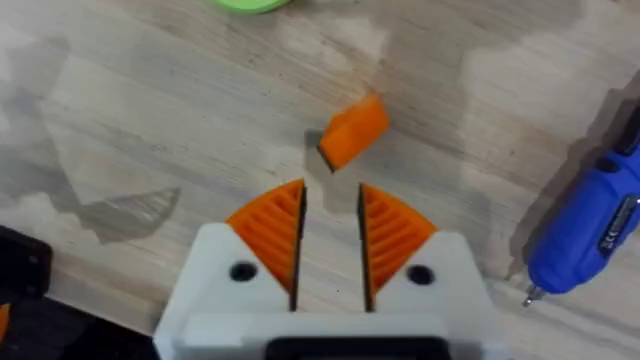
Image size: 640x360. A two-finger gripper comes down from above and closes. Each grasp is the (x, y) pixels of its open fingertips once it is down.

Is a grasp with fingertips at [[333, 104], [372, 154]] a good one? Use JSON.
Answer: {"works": true}

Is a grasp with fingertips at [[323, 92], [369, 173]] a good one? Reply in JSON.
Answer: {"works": true}

